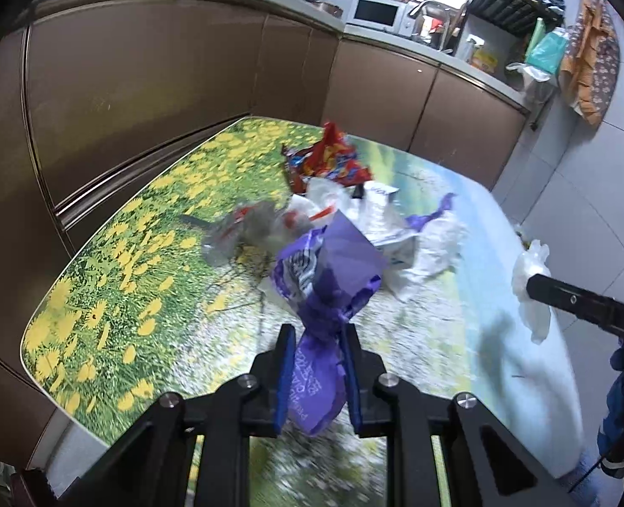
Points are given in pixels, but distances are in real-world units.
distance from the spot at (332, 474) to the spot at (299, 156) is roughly 0.342 m
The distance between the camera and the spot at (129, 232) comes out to 0.217 m.
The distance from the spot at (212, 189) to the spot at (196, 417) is 0.273 m.
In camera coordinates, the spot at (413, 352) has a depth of 0.181 m.
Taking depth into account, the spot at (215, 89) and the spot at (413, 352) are 0.616 m apart.
